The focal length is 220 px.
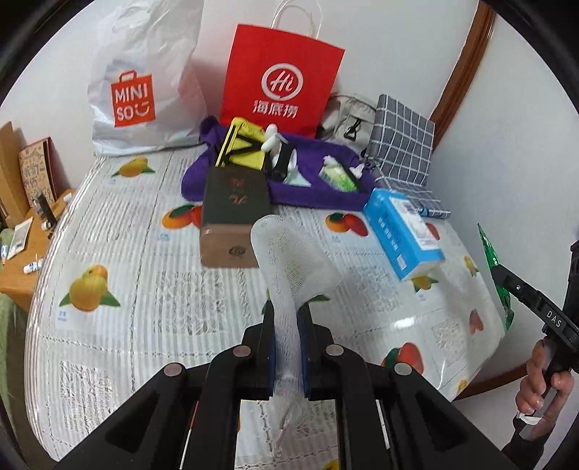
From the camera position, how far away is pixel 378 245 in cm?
35.6

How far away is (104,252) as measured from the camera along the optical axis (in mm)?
213

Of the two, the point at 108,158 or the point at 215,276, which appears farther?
the point at 108,158

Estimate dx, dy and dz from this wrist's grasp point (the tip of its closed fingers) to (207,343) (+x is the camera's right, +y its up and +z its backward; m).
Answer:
(-0.077, -0.055, -0.064)

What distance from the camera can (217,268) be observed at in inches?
9.90

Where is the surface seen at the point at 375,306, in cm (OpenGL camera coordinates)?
(12.0, -7.3, -27.5)

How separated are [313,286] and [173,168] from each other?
13.49 inches

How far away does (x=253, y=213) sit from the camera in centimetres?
23.1

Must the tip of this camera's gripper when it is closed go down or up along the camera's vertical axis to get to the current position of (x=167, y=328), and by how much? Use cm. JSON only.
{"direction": "down", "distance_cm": 4.2}

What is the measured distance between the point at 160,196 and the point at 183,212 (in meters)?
0.054

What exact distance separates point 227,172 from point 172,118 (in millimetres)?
187

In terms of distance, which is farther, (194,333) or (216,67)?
(216,67)

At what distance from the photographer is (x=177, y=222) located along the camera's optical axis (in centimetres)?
27.4

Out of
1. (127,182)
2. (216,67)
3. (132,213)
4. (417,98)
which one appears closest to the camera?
(132,213)

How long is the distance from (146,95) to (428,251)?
20.25 inches

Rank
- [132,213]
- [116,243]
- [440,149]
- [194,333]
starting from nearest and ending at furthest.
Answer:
[194,333] < [116,243] < [132,213] < [440,149]

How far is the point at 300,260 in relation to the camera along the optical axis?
0.138 metres

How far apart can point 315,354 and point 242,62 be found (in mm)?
471

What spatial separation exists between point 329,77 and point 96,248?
0.521 meters

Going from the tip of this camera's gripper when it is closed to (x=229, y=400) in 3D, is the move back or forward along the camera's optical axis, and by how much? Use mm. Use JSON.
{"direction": "back", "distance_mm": 80}

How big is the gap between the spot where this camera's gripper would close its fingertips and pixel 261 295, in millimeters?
119

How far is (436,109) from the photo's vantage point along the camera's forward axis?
1.801 ft

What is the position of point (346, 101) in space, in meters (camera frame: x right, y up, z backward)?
(0.144, 0.359, -0.430)

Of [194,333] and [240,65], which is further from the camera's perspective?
[240,65]

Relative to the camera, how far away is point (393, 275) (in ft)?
1.056

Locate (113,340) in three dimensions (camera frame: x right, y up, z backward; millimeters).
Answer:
(-173, -90, -161)

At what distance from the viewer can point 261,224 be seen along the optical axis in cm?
14.9
